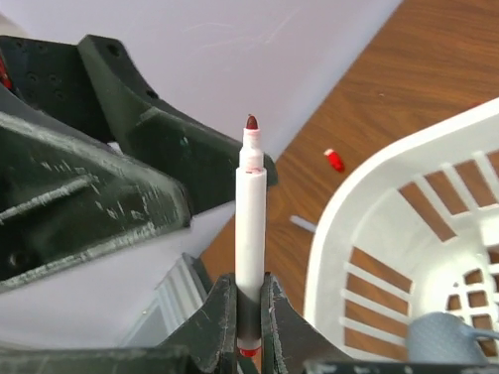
> Determine the length of the thin white pen located at [251, 189]. Tell me briefly.
Roughly 7 cm at its longest.
> how far between the basket located at [445, 222] and the thin white pen located at [251, 189]
Tell me briefly.
Approximately 29 cm.
> I want to know how far the basket is from the camera. Tell me briefly.
It's roughly 34 cm from the lens.
> Could you estimate how far the thin white pen located at [251, 189] is from the camera? Tell me briefly.
The thin white pen located at [251, 189] sits about 11 cm away.
